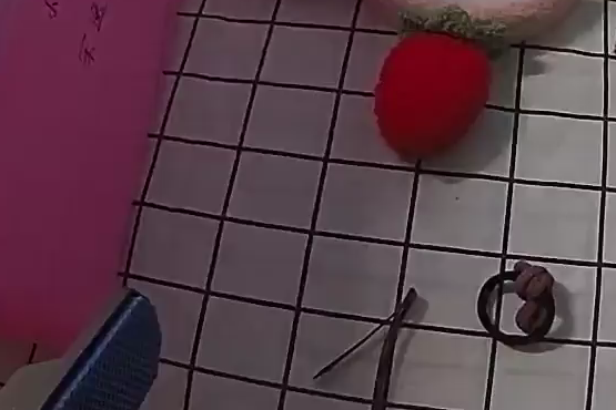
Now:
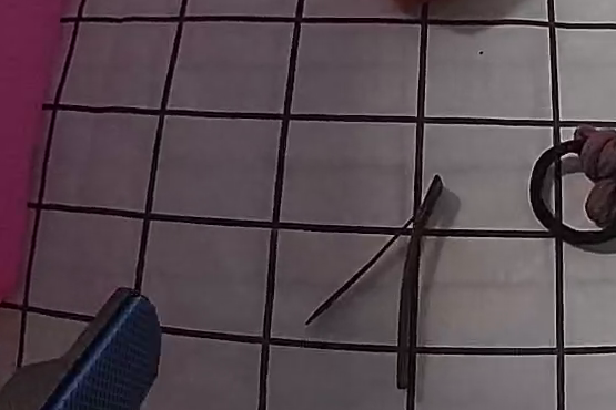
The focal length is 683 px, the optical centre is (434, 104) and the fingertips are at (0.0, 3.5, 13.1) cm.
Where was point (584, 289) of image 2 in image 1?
[510, 376]
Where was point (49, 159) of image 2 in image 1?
[135, 242]
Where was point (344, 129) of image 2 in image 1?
[352, 245]
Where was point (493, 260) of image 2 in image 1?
[448, 349]
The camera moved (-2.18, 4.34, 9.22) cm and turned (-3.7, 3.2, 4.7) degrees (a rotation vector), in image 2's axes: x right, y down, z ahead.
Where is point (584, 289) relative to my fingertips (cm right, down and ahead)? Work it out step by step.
In image 1: (510, 376)
Lens distortion: significant, but it mostly cancels in the depth
With the camera's turn undone = (510, 376) rotated by (3.7, -3.2, -4.7) degrees = (490, 320)
Shift in x = 490 - 584 = -94 px
Pixels from centre = 490 - 434 = 56 px
Depth = (focal length * move right - pixels from centre * move ahead) / shift = (683 * (-2.18) - 56 * 9.22) / (-94) = (-1488.94 - 516.32) / (-94) = -2005.26 / (-94) = 21.3 cm
Right of the camera ≈ 4.9 cm
Down from the camera ≈ 6.1 cm
Offset = (right, down, depth) - fingertips = (4.9, 6.1, 21.3) - (0.0, 3.5, 13.1) = (4.9, 2.6, 8.2) cm
Would the fingertips close on that exact spot? no
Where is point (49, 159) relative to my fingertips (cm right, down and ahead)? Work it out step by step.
In image 1: (135, 242)
Lens distortion: too large to triangulate
Depth by eye ≈ 22.9 cm
Right of the camera ≈ -14.6 cm
Down from the camera ≈ 2.1 cm
Offset = (right, down, depth) - fingertips = (-14.6, 2.1, 22.9) - (0.0, 3.5, 13.1) = (-14.6, -1.4, 9.8) cm
Would the fingertips close on that exact spot? no
